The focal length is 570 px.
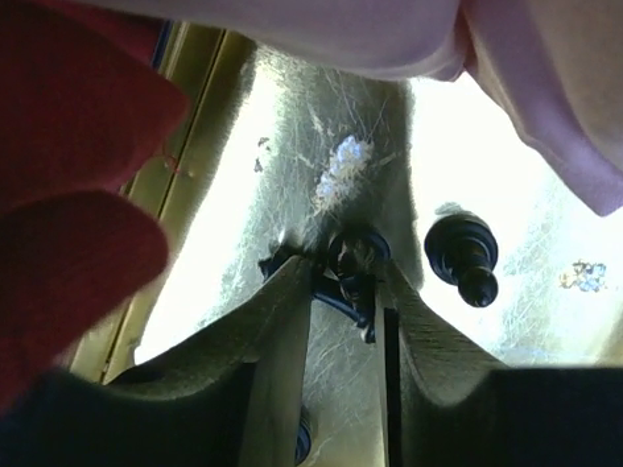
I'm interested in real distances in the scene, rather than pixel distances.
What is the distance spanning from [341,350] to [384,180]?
0.055 metres

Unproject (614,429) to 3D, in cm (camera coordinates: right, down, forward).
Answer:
(1.7, 1.1, 3.0)

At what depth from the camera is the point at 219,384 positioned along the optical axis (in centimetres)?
7.1

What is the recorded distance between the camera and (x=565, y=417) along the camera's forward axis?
3.1cm

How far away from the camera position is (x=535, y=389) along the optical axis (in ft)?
0.105

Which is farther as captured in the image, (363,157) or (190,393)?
(363,157)

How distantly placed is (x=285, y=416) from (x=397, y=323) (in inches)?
1.12

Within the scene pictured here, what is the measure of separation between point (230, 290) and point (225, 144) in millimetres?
44

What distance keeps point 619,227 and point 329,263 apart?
0.084 metres

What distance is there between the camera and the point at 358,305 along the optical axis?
16.3 cm

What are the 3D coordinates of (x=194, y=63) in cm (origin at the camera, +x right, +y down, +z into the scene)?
(-3.0, -4.5, 15.0)

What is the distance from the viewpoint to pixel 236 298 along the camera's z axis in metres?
0.173

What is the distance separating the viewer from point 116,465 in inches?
1.80

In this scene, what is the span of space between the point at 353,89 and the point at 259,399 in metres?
0.094

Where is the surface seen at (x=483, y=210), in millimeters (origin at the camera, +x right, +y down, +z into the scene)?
(49, -7, 157)

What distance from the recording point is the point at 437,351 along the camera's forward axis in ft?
0.276

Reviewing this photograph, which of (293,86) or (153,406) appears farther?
(293,86)

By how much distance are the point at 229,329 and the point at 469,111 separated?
3.57 inches

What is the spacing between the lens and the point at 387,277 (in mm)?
125

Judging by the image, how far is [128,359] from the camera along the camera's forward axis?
18.3 cm
